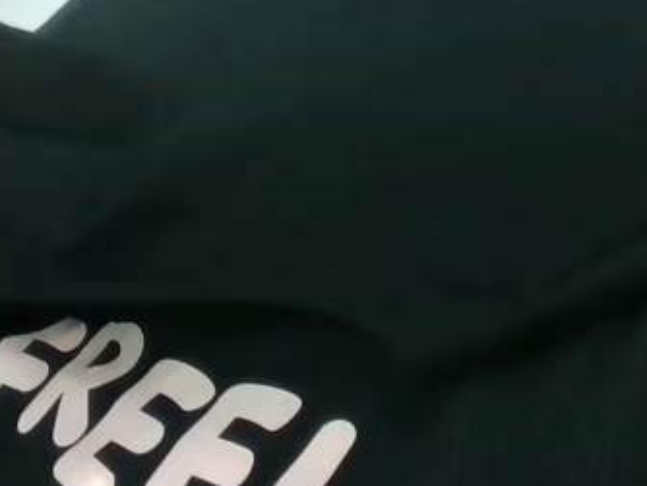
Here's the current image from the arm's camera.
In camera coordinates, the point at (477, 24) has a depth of 418 mm.
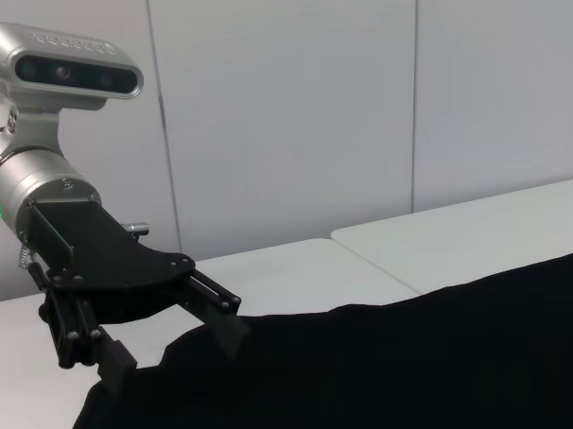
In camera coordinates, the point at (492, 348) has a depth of 532 mm.
